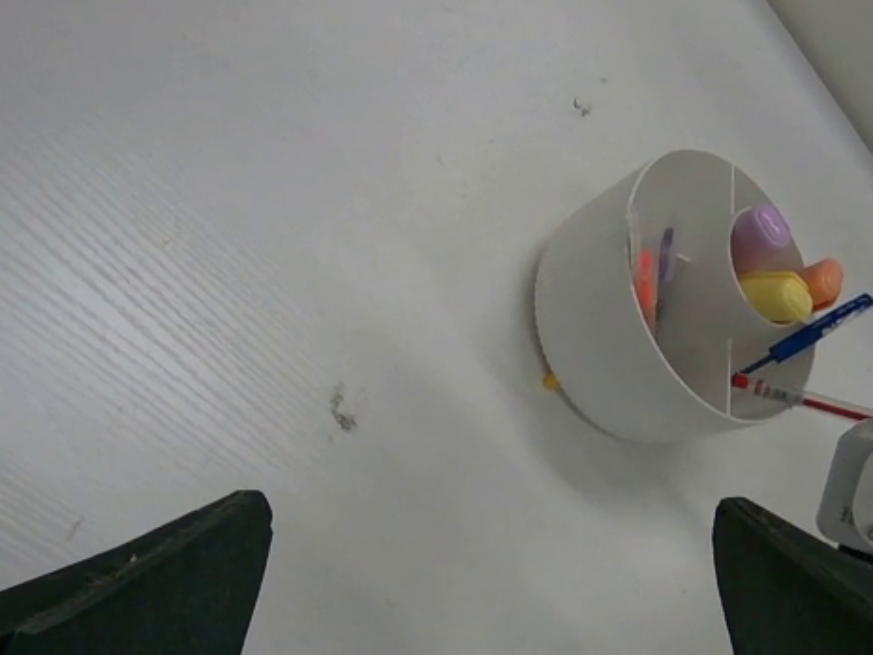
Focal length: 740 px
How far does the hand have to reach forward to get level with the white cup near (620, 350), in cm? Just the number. 16.9
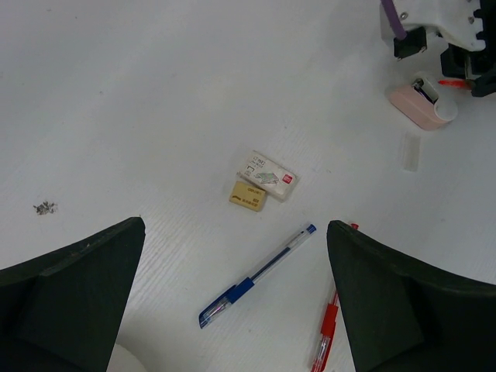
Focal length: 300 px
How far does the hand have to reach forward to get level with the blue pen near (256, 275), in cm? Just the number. 4.4
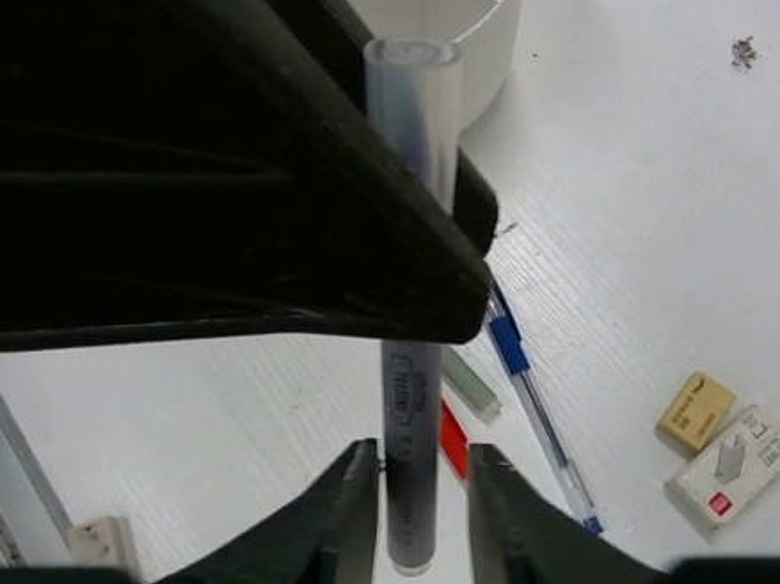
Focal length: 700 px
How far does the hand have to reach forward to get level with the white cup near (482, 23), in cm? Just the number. 21.3
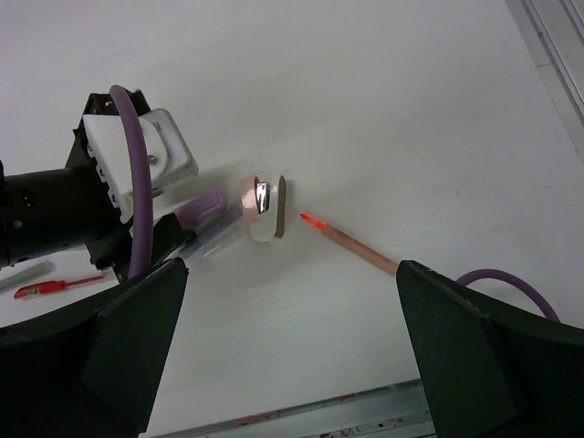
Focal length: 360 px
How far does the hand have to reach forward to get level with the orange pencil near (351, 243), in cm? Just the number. 11.2
